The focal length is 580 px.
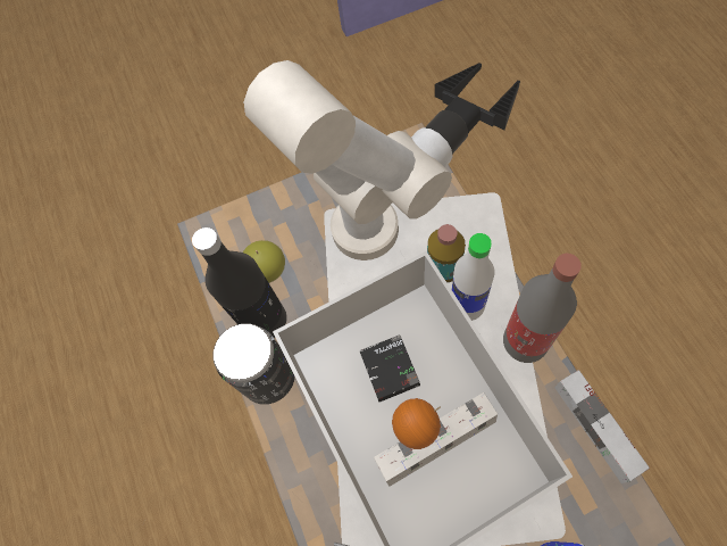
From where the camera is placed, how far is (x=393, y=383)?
0.91m

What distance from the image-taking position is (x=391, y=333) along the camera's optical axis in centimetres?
97.0

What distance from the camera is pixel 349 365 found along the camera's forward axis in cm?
95.5

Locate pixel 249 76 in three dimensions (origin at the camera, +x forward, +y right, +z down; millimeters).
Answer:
(2423, -461, -798)

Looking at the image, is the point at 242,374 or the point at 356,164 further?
the point at 242,374

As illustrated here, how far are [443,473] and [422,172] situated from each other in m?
0.45

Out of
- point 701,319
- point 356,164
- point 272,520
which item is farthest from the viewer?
point 701,319

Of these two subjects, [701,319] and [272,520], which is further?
[701,319]

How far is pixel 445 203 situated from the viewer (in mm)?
1065

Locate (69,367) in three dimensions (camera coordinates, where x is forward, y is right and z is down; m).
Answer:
(1.981, -0.951, 0.309)

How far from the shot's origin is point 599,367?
1.81 m

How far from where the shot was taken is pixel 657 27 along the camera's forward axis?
2.36m

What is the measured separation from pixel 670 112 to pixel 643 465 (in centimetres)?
182.1

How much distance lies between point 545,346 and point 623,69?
1875 millimetres

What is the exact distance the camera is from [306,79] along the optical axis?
2.241ft

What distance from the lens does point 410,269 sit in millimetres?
911

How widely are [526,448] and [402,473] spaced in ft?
0.64
